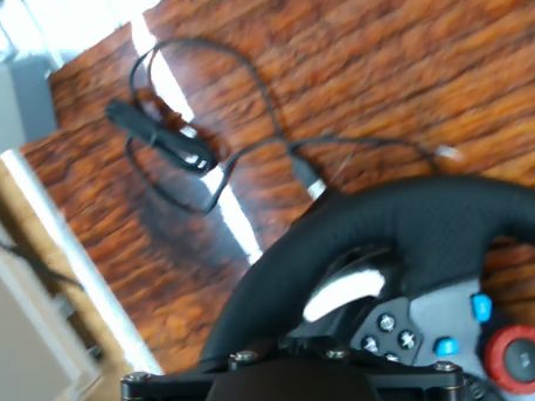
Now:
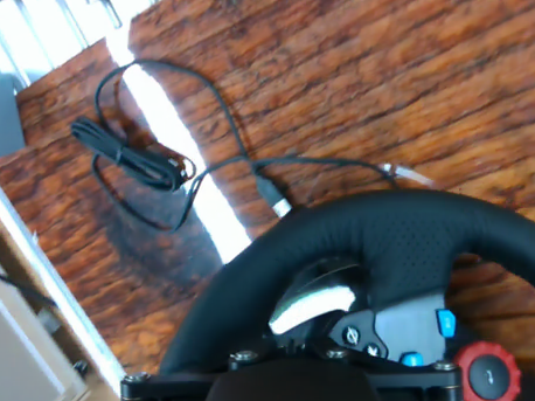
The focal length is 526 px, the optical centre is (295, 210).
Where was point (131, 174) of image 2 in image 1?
[164, 157]
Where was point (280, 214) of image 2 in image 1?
[314, 196]
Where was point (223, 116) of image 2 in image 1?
[259, 95]
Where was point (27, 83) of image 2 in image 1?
[60, 65]
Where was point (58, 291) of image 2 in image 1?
[88, 275]
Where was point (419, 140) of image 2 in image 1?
[461, 118]
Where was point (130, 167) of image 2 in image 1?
[163, 150]
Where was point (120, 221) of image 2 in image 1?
[152, 204]
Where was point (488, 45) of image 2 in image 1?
out of view
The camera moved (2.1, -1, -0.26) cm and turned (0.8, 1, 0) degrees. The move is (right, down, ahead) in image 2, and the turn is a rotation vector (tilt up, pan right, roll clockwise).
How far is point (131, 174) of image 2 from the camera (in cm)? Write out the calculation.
In image 1: (164, 157)
Lens distortion: small
Without the rotation = (164, 157) rotated by (-0.8, -1, 0) degrees = (154, 164)
Shift in x = 154 - 131 = 23 px
Pixels from centre = 154 - 295 = -141 px
Depth = (focal length * move right - pixels from centre * move ahead) / shift = (526 * 2.1 - (-141) * (-0.26)) / 23 = (1104.6 - 36.66) / 23 = 1067.94 / 23 = 46.4 cm
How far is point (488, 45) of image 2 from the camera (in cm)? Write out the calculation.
In image 1: out of view, so can't triangulate
Estimated depth ~ 32.7 cm
